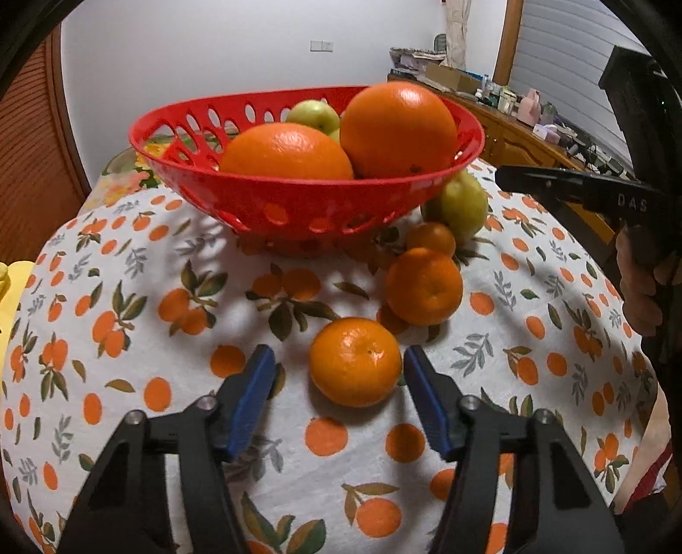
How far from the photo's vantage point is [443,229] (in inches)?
6.87

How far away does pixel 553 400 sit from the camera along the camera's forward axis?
12.2 cm

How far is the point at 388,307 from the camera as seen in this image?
0.166 metres

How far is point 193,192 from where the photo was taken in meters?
0.101

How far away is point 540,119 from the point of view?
1032mm

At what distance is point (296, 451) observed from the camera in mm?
105

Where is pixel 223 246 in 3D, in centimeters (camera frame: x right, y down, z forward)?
(-9.1, -2.4, 19.1)

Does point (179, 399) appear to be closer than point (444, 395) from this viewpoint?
No

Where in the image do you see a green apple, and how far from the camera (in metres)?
[313,115], 0.209 metres

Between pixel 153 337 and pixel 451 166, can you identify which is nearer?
pixel 153 337

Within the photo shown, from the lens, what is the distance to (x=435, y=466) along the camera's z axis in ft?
0.334

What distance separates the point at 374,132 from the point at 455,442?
0.153 m

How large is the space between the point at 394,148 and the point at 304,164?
5.2 cm

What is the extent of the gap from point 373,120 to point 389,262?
100mm

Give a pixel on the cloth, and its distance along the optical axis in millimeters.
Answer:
(125, 262), 172 millimeters

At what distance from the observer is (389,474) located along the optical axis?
0.100 meters

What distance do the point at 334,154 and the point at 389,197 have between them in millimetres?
57

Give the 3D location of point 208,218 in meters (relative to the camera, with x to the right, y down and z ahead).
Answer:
(-0.119, -0.053, 0.214)
